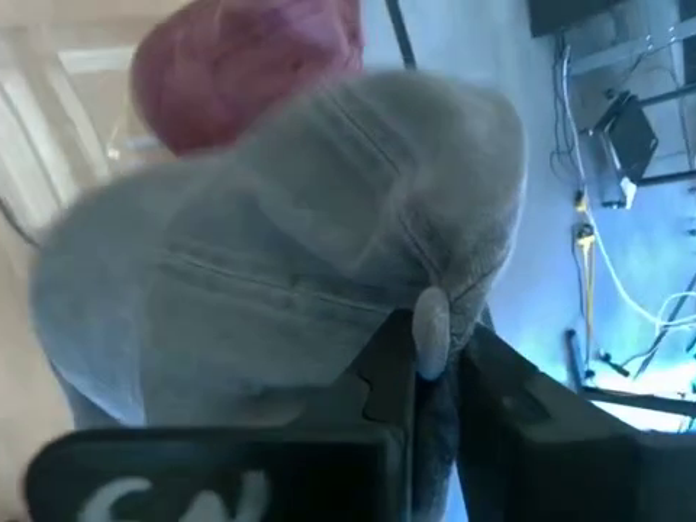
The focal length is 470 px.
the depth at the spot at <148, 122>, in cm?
38
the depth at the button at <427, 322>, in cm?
9
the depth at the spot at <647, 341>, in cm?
339
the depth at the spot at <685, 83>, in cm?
287
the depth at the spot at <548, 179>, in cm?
260
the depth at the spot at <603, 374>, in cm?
284
